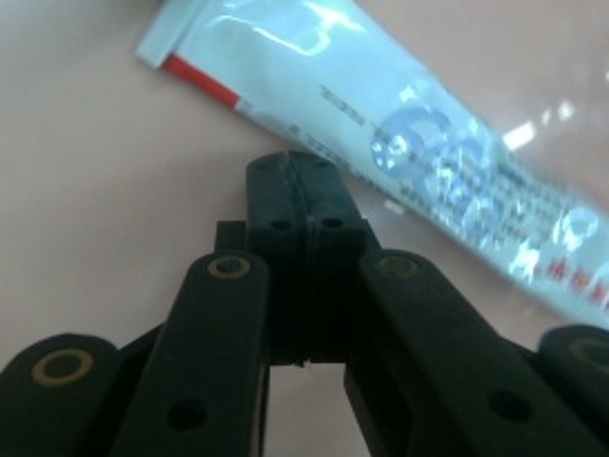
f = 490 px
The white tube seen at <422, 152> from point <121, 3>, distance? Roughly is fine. About 7 centimeters.
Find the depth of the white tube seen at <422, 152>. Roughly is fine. About 11 centimeters.
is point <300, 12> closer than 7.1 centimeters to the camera No.
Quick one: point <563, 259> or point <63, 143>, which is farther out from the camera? Point <563, 259>.
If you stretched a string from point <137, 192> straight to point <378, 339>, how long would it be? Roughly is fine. About 6 centimeters.
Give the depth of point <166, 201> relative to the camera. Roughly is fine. About 10 centimeters.
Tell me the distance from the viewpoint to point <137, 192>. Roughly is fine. About 10 centimeters.
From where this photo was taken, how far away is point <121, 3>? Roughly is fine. About 9 centimeters.
